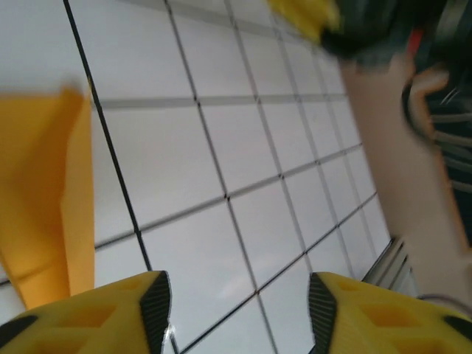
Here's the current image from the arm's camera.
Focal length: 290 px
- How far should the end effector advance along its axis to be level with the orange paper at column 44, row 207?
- about 8 centimetres
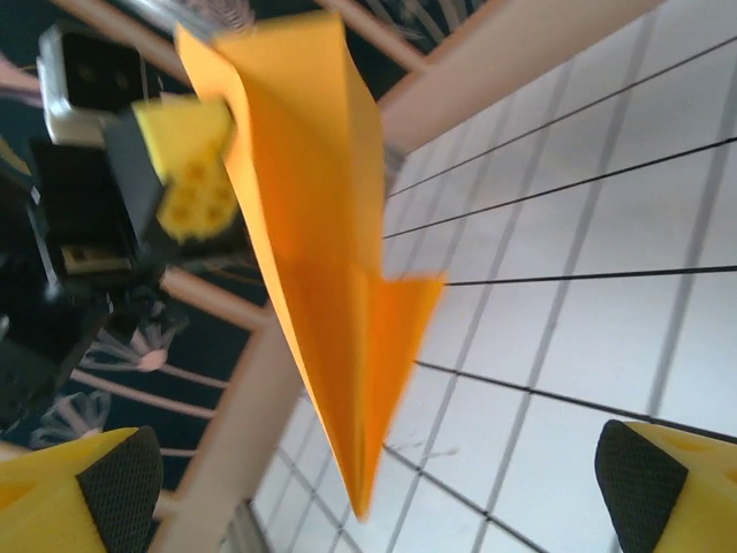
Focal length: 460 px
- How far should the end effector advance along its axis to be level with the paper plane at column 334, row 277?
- about 10 centimetres
